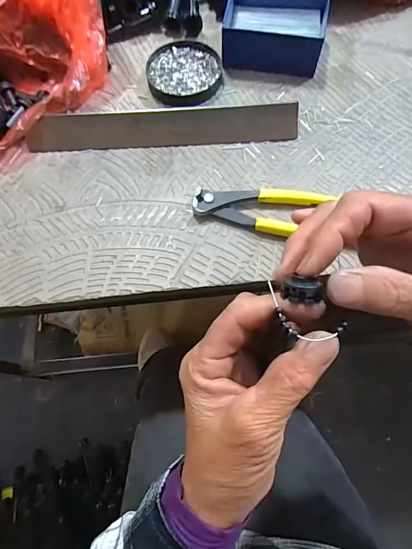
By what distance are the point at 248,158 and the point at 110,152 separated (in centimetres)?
14.7

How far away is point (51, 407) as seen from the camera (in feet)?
3.268

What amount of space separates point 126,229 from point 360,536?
42.7cm

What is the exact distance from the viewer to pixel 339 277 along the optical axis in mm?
155

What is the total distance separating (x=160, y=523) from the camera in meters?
0.185

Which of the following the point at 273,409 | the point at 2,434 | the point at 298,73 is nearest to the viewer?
the point at 273,409

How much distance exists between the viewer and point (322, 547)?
393mm

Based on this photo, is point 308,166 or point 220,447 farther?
point 308,166

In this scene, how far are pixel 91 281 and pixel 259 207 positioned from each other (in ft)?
0.569

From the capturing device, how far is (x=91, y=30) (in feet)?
1.314

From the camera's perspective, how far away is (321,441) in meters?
0.466

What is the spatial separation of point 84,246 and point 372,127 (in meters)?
0.326

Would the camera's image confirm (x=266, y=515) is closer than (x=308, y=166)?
No

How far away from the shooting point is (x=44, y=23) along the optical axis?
0.402 m

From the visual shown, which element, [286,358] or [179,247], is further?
[179,247]

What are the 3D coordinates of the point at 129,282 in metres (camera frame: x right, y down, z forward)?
(-0.070, 0.008, 0.324)

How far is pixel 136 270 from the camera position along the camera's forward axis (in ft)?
1.079

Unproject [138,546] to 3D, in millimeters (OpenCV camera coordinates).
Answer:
(-35, 142, 187)

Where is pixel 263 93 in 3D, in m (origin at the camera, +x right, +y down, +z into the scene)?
(0.066, -0.208, 0.410)

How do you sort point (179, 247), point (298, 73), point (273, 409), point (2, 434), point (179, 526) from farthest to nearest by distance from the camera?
point (2, 434) > point (298, 73) > point (179, 247) > point (179, 526) > point (273, 409)

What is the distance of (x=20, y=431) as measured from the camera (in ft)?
3.539

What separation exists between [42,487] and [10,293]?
2.687 feet

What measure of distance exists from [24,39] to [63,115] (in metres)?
0.108
